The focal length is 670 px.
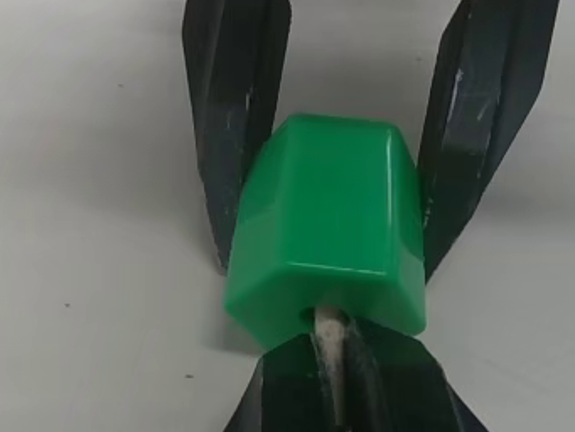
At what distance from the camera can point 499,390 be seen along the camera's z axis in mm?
112

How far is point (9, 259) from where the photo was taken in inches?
4.76

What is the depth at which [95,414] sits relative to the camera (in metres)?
0.102

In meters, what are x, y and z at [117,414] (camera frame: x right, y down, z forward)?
(-0.027, 0.031, 0.103)

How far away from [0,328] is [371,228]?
6.5 cm

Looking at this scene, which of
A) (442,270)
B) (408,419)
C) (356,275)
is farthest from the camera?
(442,270)

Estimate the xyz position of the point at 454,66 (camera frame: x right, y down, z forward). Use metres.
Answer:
(0.027, -0.024, 0.112)

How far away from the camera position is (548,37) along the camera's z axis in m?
0.110

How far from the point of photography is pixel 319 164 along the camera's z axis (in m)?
0.104

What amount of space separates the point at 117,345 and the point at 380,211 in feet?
0.163

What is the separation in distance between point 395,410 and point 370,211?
0.035m

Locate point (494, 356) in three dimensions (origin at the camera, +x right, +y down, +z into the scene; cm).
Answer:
(3.7, 2.5, 11.6)

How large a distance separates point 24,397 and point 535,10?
10.2cm

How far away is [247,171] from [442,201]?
0.108 ft

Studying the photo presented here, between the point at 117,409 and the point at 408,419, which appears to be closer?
the point at 408,419

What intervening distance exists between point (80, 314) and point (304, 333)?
0.135ft

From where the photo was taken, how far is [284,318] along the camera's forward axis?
0.098 meters

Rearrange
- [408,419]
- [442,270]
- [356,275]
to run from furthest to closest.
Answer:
[442,270], [356,275], [408,419]

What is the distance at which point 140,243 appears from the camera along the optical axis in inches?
4.92

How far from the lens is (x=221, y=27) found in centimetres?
11.2

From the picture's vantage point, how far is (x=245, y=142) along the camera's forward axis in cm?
11.2

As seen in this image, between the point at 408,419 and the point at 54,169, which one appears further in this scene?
the point at 54,169
